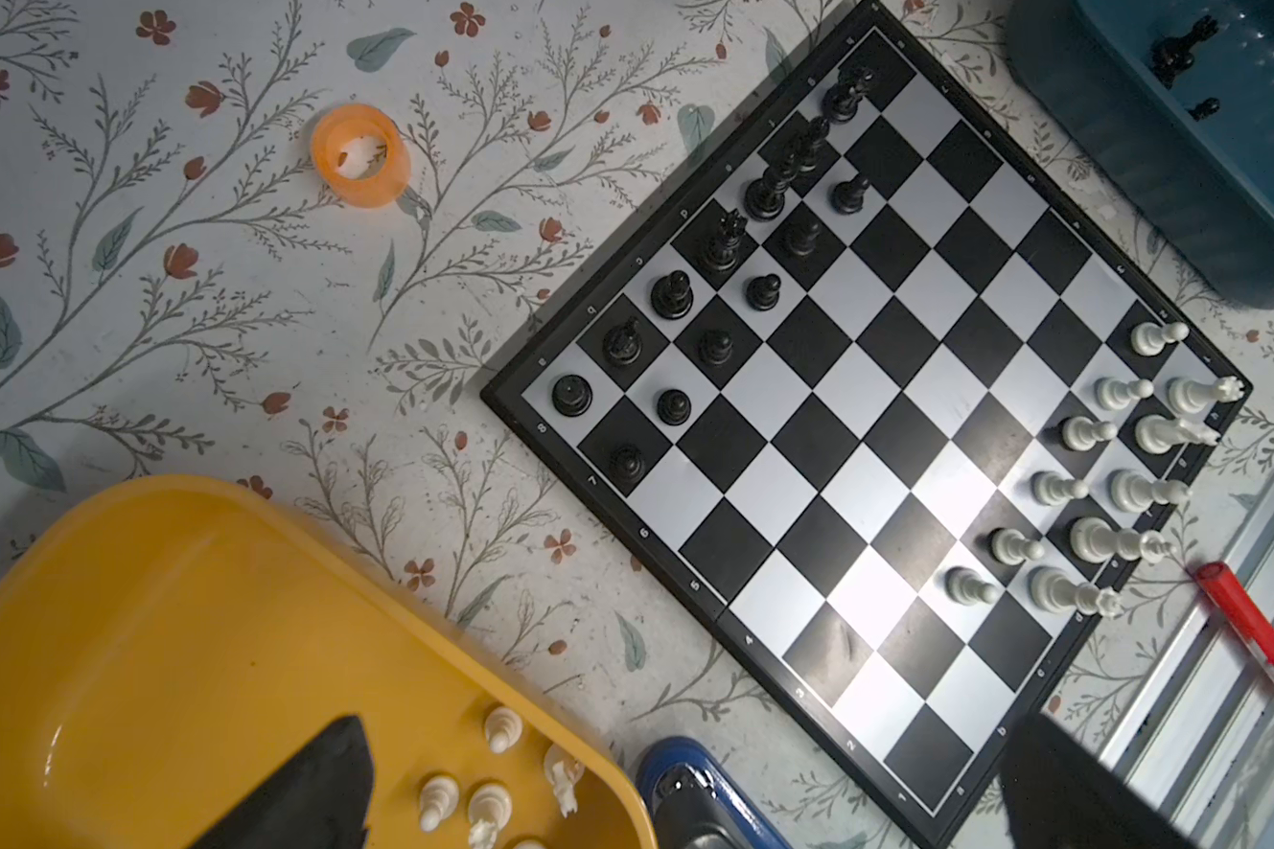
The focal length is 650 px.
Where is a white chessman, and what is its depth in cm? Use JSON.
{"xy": [1187, 396], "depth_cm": 32.9}
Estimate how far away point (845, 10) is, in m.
0.357
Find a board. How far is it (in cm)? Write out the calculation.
Pixel: (861, 444)
Endpoints: (703, 622), (1100, 232)
Span in pixels = sqrt((1100 - 703)^2 + (622 - 232)^2) = 557 px
Real span: about 27.8 cm
Distance from the camera = focal length * real span / span in pixels = 650 * 27.8 / 557 = 32.4 cm
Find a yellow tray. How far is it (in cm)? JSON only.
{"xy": [177, 635], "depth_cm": 26.9}
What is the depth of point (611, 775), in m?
0.226
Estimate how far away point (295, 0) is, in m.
0.315
